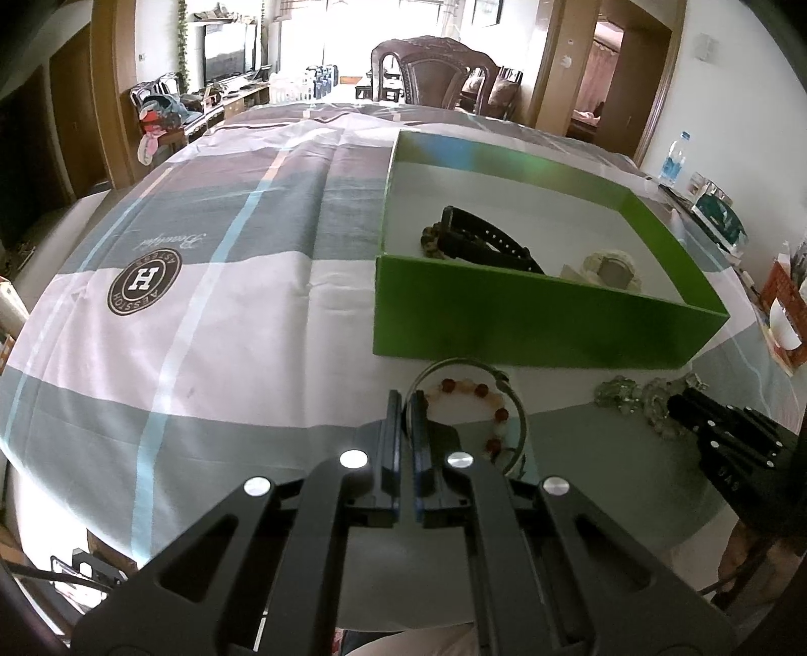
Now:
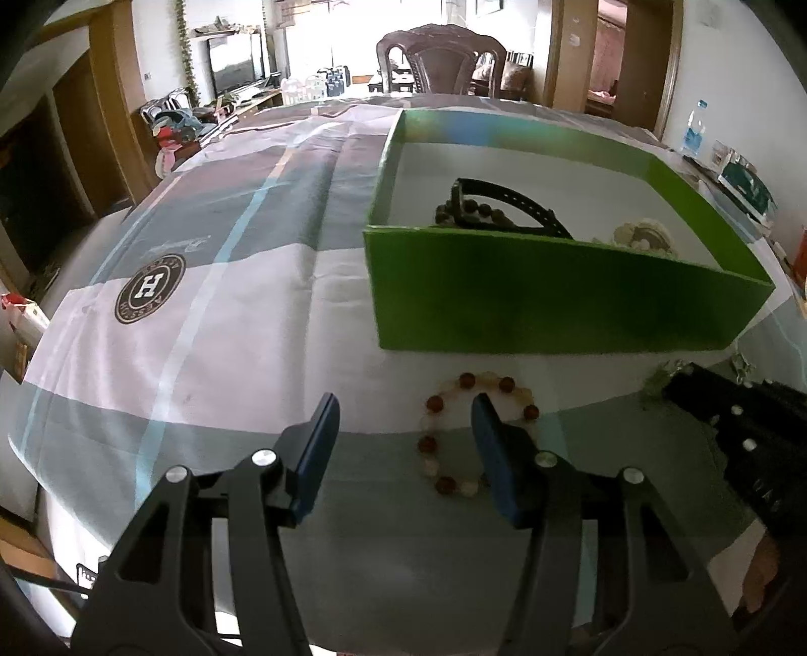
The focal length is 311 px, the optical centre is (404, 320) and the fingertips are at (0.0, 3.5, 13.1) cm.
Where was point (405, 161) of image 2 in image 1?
[397, 180]
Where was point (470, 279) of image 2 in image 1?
[459, 303]
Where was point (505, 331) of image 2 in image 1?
[481, 345]
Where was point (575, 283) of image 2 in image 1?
[546, 310]
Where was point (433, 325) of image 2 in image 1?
[421, 338]
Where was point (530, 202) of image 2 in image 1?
[510, 240]
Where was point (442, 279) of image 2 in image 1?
[436, 301]
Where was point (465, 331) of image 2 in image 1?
[447, 344]
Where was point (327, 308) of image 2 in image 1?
[323, 314]
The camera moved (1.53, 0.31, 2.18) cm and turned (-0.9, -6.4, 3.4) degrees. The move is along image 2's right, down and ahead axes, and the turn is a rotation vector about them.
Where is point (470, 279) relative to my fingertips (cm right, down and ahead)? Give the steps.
In image 1: (459, 303)
Lens distortion: small
With the camera's turn undone = (459, 303) rotated by (0.9, 6.4, -3.4) degrees = (494, 293)
Shift in x = 494 - 470 = 24 px
Pixels from centre = 494 - 404 = 90 px
Depth = (focal length × move right - pixels from centre × move ahead) / shift = (311 × 1.53 - 90 × 2.18) / 24 = (475.83 - 196.2) / 24 = 279.63 / 24 = 11.7 cm
Right of the camera = (x - centre x) × depth / focal length = (470 - 404) × 11.7 / 311 = 2.5 cm
Down from the camera = (y - centre y) × depth / focal length = (279 - 320) × 11.7 / 311 = -1.5 cm
From the fingertips = (right, down, depth) - fingertips = (2.5, -1.5, 11.7) - (0.0, 3.5, 13.1) = (2.5, -5.0, -1.4) cm
Between the fingers? no
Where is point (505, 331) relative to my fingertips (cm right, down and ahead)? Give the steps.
In image 1: (481, 345)
Lens distortion: small
With the camera's turn undone = (481, 345) rotated by (0.9, 6.4, -3.4) degrees = (520, 335)
Shift in x = 520 - 505 = 15 px
Pixels from centre = 520 - 404 = 116 px
Depth = (focal length × move right - pixels from centre × move ahead) / shift = (311 × 1.53 - 116 × 2.18) / 15 = (475.83 - 252.88) / 15 = 222.95 / 15 = 14.9 cm
Right of the camera ≈ 5.0 cm
Down from the camera ≈ 0.5 cm
From the fingertips = (right, down, depth) - fingertips = (5.0, 0.5, 14.9) - (0.0, 3.5, 13.1) = (5.0, -3.0, 1.8) cm
Between the fingers? no
